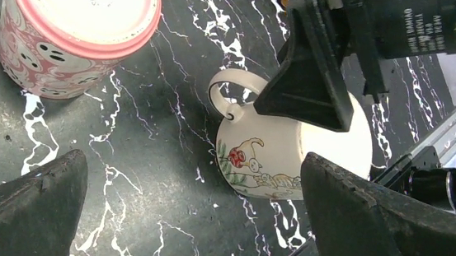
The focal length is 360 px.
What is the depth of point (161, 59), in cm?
34.8
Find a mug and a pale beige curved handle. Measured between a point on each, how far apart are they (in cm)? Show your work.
Mug: pixel (265, 146), depth ≈ 30.8 cm
Pale beige curved handle: pixel (235, 76), depth ≈ 31.1 cm
Gap across the image ≈ 6.6 cm
Depth gap = 31.1 - 30.8 = 0.3 cm
Straight-line distance = √(gap across the image² + depth gap²) = √(6.6² + 0.3²) = 6.6 cm
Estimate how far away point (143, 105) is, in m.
0.330
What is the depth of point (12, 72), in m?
0.258
